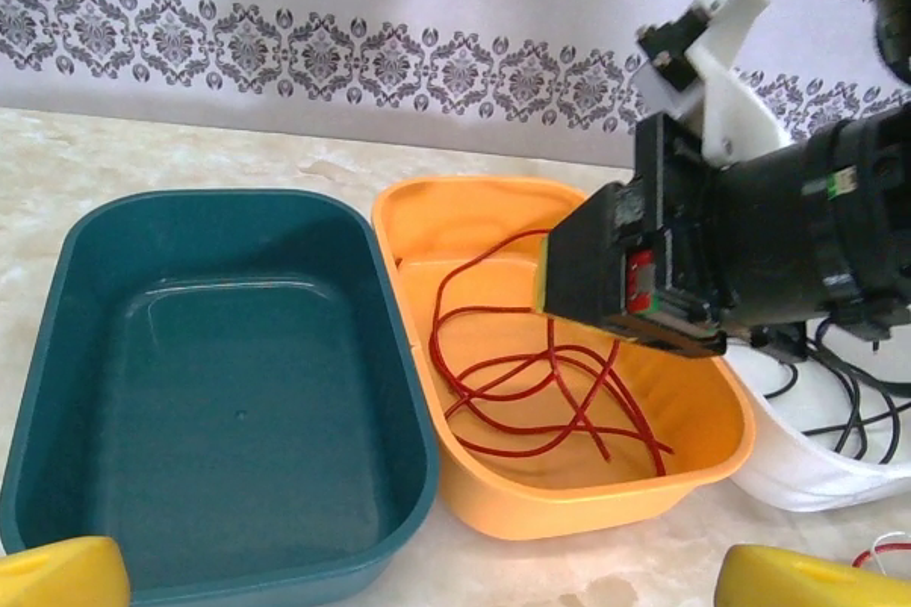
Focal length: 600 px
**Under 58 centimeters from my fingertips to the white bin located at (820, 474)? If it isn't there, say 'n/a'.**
yes

